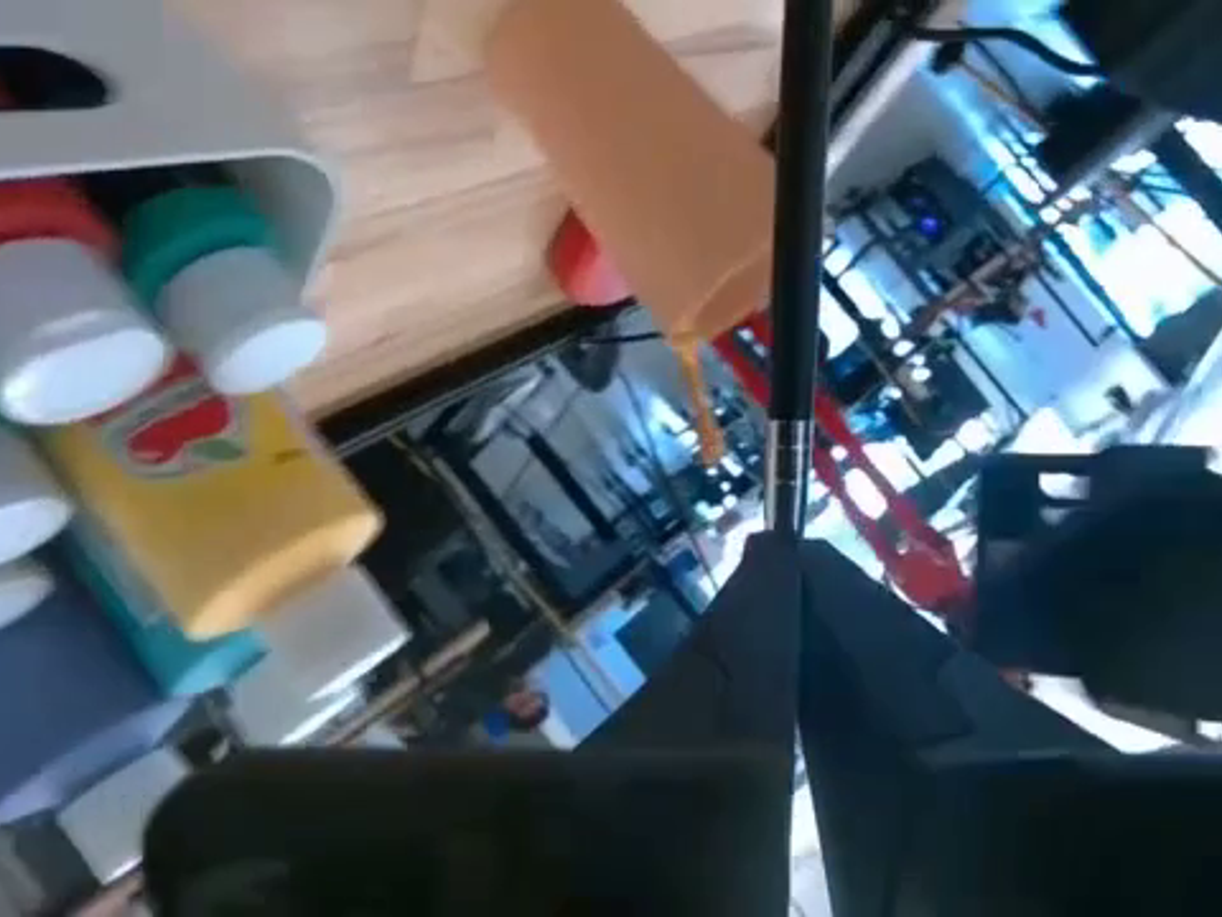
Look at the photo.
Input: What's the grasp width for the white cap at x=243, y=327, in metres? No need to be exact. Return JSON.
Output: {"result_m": 0.03}
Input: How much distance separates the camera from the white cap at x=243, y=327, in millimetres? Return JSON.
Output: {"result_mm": 170}
